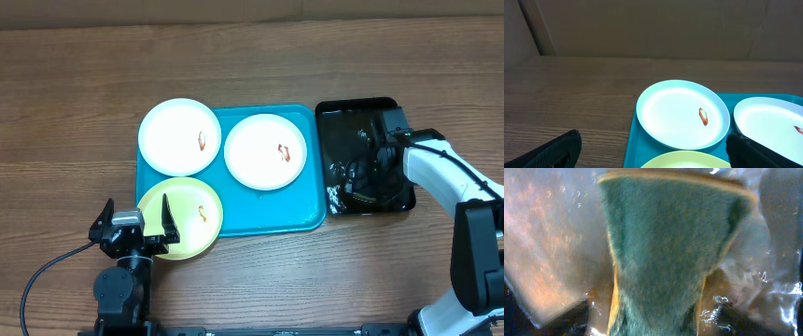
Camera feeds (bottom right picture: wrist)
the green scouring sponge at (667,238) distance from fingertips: 4.7 centimeters
